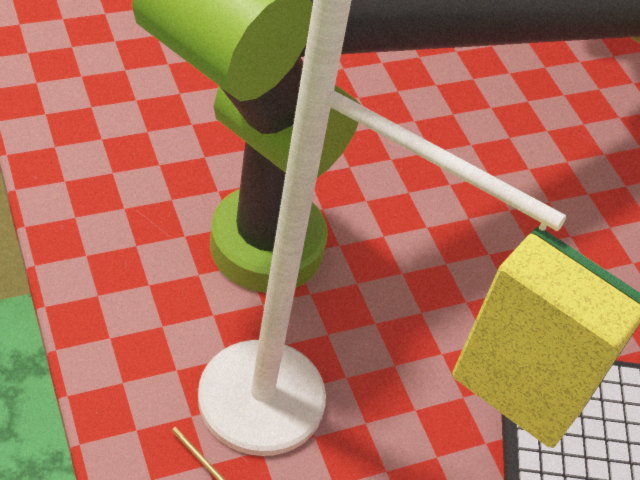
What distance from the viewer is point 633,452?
887 millimetres

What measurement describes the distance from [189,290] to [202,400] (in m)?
0.12

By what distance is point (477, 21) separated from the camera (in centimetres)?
81.2

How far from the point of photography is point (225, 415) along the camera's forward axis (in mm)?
862

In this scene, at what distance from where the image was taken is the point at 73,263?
952 millimetres

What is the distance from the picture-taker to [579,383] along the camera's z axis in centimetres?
56.5

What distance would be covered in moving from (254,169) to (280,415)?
0.20 m

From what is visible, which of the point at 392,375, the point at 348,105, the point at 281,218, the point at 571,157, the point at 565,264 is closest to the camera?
the point at 565,264

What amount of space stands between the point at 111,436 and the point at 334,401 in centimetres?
18.4

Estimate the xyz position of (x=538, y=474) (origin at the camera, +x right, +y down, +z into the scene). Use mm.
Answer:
(175, 188, 863)

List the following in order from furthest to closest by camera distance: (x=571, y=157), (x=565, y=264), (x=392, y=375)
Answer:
(x=571, y=157) > (x=392, y=375) > (x=565, y=264)

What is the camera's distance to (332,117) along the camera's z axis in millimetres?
819

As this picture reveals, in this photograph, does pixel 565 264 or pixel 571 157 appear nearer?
pixel 565 264

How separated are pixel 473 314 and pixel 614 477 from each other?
0.19 metres

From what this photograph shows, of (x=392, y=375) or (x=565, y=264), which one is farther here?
(x=392, y=375)

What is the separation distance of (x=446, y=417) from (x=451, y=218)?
0.726 ft

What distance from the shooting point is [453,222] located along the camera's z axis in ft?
3.42

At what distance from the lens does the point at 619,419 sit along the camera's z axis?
2.971ft

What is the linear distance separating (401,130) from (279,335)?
0.26m

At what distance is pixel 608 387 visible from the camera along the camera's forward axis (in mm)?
925

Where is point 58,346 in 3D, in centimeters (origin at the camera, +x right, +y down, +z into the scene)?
(-21.8, 8.9, 89.7)

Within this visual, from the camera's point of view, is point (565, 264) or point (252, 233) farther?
point (252, 233)

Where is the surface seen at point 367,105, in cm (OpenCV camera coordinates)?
(5.0, -14.1, 112.8)
